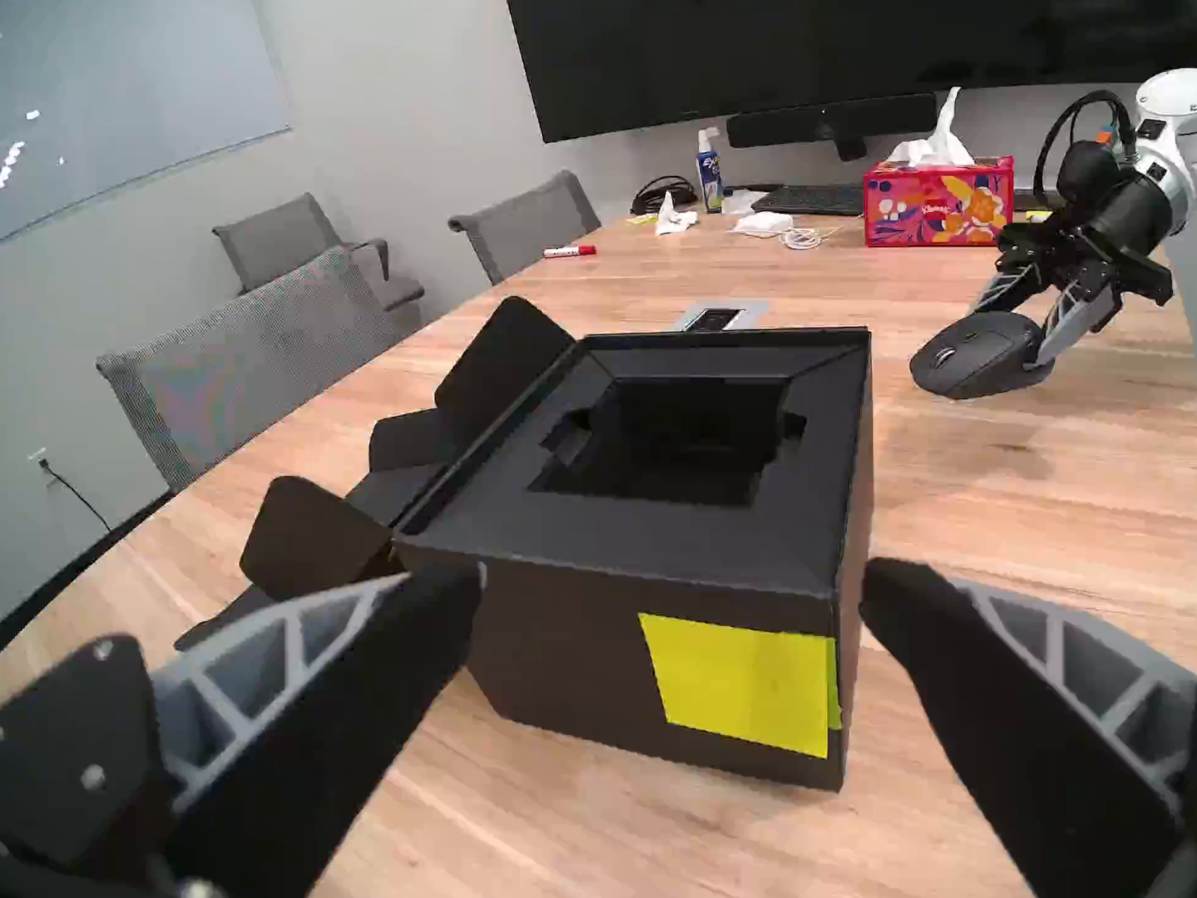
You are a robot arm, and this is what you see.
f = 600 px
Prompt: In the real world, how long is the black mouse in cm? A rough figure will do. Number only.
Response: 9

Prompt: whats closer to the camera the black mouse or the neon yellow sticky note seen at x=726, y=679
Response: neon yellow sticky note

